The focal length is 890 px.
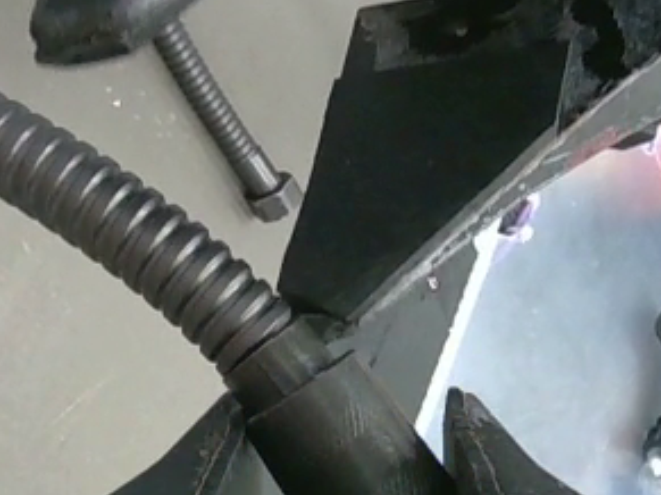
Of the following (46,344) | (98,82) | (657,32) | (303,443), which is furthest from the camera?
(98,82)

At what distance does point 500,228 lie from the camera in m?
0.61

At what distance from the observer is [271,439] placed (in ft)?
0.40

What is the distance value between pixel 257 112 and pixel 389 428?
318 mm

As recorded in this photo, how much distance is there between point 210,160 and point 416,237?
26.4 centimetres

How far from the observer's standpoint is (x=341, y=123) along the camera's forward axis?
0.17 meters

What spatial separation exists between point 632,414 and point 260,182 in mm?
531

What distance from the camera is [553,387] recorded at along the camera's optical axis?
663 millimetres

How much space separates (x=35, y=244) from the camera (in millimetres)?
322

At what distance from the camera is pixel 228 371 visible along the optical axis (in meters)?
0.12

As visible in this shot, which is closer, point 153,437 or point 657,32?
point 657,32

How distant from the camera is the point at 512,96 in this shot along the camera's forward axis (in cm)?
15.4

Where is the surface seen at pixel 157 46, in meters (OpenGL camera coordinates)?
(-0.071, 0.082, -0.372)

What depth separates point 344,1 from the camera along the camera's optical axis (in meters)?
0.49

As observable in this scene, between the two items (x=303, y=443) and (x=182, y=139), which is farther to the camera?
(x=182, y=139)

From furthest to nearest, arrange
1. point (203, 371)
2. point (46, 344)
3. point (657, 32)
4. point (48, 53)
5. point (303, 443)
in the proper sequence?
1. point (203, 371)
2. point (46, 344)
3. point (657, 32)
4. point (303, 443)
5. point (48, 53)

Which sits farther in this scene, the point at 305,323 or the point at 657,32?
the point at 657,32

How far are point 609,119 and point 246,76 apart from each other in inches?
11.31

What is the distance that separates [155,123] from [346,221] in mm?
237

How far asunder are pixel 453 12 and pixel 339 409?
88mm

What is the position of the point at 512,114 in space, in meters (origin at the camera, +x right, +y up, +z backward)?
(0.031, 0.022, -0.151)

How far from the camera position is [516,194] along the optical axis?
14.9cm

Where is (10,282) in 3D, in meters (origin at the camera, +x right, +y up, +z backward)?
(-0.112, -0.013, -0.313)
